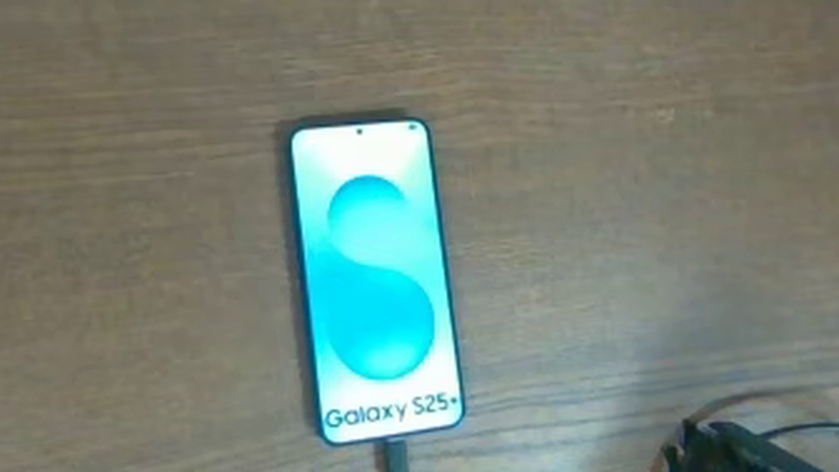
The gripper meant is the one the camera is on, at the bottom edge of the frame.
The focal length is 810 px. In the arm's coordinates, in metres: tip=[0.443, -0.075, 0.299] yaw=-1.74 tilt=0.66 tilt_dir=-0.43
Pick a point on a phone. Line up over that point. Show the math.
Phone: pixel (368, 216)
Going straight down, the gripper lands at: (184, 352)
Error right in the picture ≈ 0.089 m
Error up in the picture ≈ 0.069 m
Picture right, in the arm's axes = (cos(yaw), sin(yaw)) = (cos(-1.74), sin(-1.74)) = (-0.168, -0.986)
Picture up, in the arm's axes = (-sin(yaw), cos(yaw)) = (0.986, -0.168)
Move = error right × picture right + error up × picture up = 0.089 × (-0.168, -0.986) + 0.069 × (0.986, -0.168) = (0.053, -0.099) m
Target = tip + move = (0.443, -0.075) + (0.053, -0.099) = (0.496, -0.174) m
Length of the move = √(0.053² + (-0.099)²) = 0.112 m
Lined up already (within 0.02 m)? 0.112 ≥ 0.02, so no
